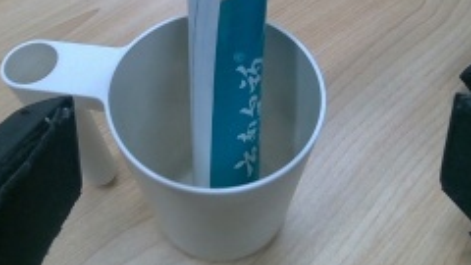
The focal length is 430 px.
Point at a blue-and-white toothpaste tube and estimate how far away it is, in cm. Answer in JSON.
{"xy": [226, 2], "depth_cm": 12.9}
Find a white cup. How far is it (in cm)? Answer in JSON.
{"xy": [222, 222], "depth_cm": 15.0}
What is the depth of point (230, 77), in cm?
14.2
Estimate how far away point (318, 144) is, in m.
0.241
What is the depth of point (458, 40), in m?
0.278
